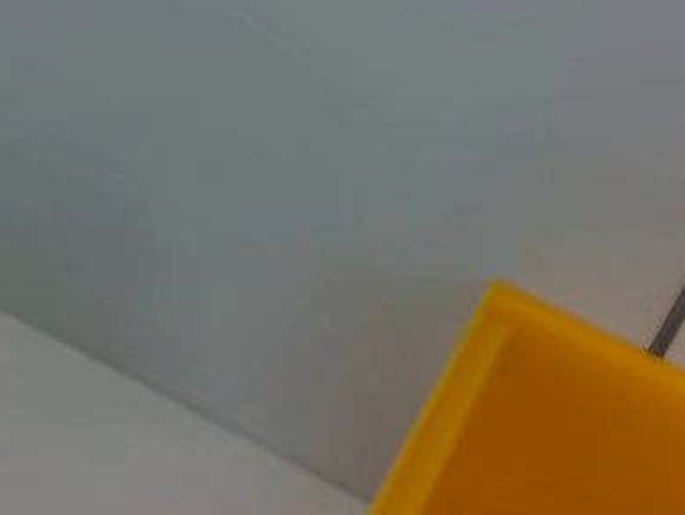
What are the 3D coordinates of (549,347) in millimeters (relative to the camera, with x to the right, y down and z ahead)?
(56, 24, 292)

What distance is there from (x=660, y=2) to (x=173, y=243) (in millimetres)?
174

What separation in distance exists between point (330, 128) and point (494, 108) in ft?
0.157

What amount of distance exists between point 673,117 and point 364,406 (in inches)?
5.85

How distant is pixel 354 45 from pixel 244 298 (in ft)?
0.354

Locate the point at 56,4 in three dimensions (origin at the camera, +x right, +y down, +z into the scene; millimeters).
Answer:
(-79, -70, 301)

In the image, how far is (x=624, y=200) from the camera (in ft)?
0.848

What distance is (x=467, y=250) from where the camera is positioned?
0.288 meters

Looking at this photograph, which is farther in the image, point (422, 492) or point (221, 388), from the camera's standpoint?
point (221, 388)

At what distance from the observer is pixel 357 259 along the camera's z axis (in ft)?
1.013

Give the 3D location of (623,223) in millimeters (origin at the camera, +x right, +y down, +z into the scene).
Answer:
(68, -8, 263)

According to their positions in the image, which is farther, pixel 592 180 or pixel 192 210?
pixel 192 210

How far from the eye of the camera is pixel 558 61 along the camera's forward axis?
24.3cm

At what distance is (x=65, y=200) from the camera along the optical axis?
1.164 ft

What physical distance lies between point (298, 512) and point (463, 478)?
6.5 centimetres

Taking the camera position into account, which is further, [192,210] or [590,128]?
[192,210]

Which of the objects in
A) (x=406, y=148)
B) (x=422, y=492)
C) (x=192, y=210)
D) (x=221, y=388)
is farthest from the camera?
(x=221, y=388)

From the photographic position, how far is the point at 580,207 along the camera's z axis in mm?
265

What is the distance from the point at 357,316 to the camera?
0.324 meters

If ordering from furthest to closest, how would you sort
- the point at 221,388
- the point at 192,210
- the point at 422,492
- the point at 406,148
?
1. the point at 221,388
2. the point at 192,210
3. the point at 406,148
4. the point at 422,492

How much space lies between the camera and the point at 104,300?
378 millimetres

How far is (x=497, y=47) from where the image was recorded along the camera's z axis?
24.6cm

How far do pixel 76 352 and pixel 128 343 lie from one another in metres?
0.027
